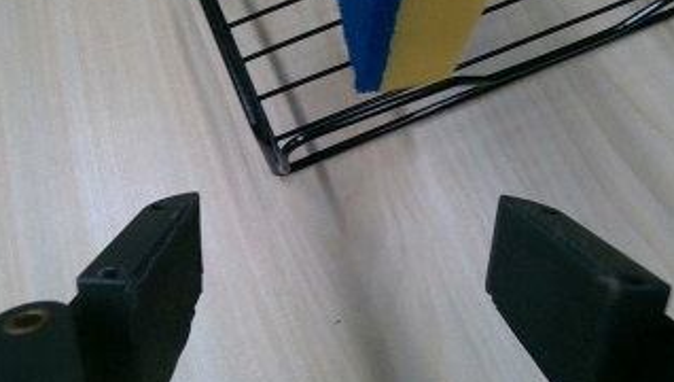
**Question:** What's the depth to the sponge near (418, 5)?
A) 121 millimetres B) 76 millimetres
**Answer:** A) 121 millimetres

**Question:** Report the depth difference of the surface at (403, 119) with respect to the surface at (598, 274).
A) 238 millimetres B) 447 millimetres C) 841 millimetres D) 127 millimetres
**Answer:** D) 127 millimetres

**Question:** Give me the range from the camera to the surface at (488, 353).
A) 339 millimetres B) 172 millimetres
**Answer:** B) 172 millimetres

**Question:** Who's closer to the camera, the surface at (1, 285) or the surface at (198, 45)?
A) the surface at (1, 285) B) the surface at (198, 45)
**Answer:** A) the surface at (1, 285)

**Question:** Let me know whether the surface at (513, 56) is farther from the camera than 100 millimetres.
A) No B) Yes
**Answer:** B) Yes

